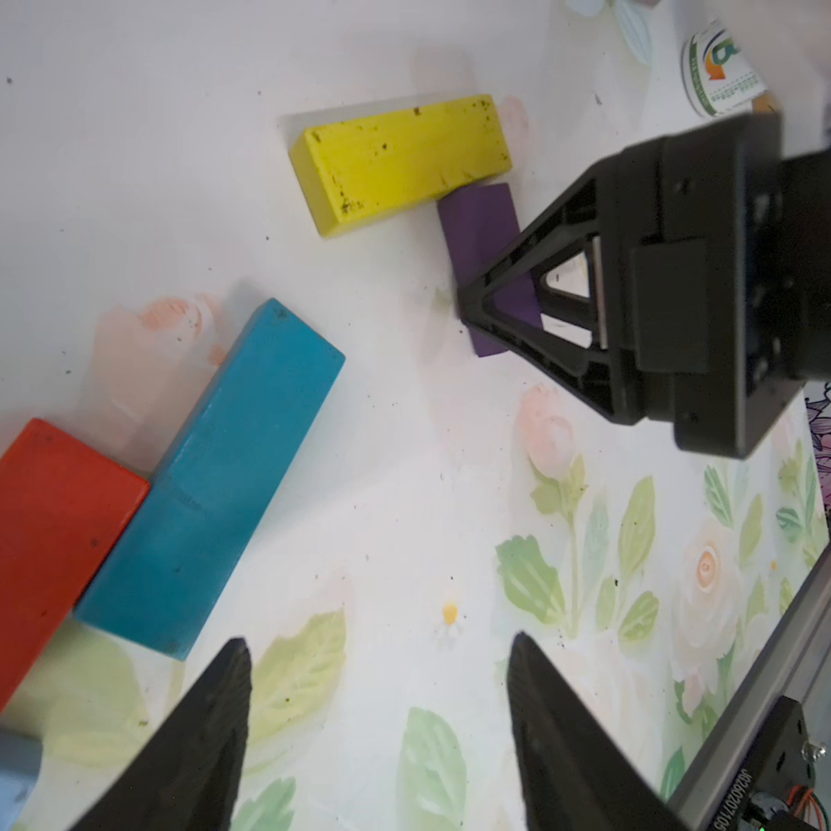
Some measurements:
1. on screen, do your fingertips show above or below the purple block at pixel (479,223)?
The fingertips appear below the purple block at pixel (479,223) in the image.
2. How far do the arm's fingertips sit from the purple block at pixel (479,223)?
Estimated at 14.9 centimeters.
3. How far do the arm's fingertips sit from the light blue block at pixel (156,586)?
Estimated at 6.1 centimeters.
